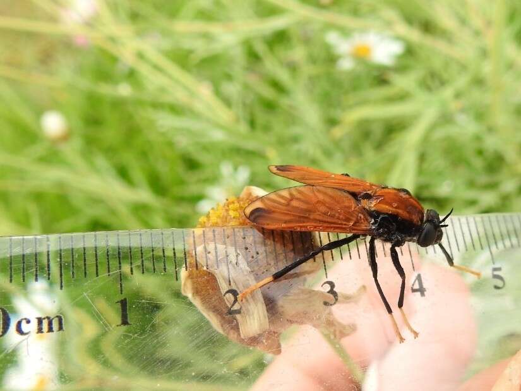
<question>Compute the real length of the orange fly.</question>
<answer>0.025 m</answer>
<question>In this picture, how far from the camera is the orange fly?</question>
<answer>0.082 m</answer>
